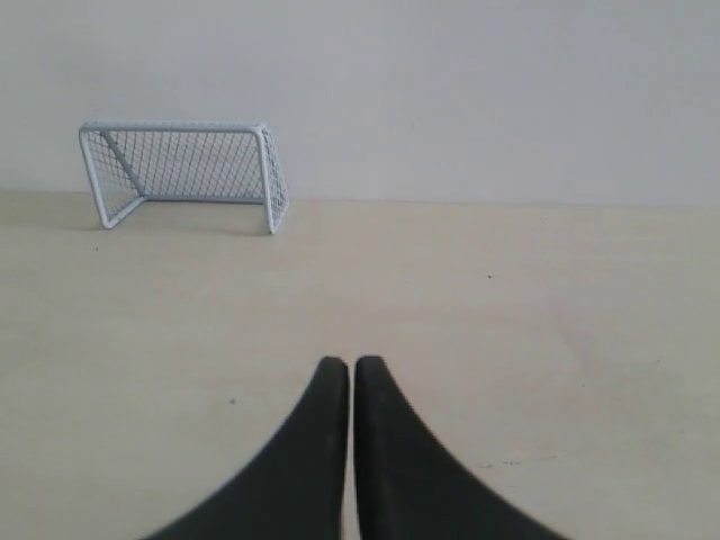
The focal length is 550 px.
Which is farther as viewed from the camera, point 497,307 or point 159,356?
point 497,307

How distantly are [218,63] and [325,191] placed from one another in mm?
191

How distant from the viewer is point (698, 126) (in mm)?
598

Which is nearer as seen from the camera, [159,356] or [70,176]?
[159,356]

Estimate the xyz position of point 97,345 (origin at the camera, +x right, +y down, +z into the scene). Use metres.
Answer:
(-0.212, 0.081, 0.455)

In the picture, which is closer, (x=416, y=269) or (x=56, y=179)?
(x=416, y=269)

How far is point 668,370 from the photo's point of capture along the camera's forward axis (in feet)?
1.356

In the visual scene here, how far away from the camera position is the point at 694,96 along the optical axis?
1.914 feet

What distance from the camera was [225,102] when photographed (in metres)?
0.648

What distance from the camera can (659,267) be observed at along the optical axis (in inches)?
21.32

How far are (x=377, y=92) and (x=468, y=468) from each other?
0.418m

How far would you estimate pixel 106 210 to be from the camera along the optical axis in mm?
644

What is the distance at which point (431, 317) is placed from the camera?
477 millimetres

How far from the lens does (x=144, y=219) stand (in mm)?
660

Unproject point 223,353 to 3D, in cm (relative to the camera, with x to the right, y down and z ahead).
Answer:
(-10.7, 8.5, 44.3)

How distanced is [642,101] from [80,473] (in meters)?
0.609

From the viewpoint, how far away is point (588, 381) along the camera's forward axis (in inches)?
15.93

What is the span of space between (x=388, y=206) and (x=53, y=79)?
0.423m

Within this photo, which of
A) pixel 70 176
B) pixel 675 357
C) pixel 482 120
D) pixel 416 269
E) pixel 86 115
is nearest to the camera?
pixel 675 357

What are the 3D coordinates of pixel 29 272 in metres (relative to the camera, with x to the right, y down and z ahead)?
(-0.327, 0.026, 0.559)

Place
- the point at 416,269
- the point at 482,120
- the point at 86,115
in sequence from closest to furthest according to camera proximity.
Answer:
the point at 416,269 → the point at 482,120 → the point at 86,115

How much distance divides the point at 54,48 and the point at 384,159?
1.305 ft

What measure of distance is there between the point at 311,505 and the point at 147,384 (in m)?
0.387
